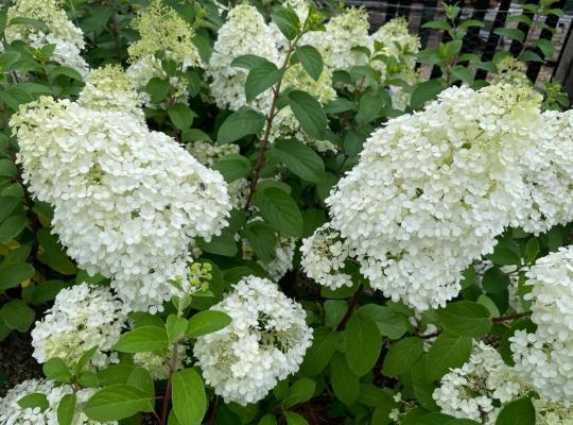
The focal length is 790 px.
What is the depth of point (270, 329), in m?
0.965
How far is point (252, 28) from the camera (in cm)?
130.6
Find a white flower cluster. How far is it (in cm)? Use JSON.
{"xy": [435, 191], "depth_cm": 83.0}
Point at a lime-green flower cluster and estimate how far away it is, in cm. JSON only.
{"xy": [110, 91], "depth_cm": 106.4}
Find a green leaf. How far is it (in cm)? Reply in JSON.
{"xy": [117, 403], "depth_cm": 82.3}
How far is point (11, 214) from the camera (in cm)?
108.0
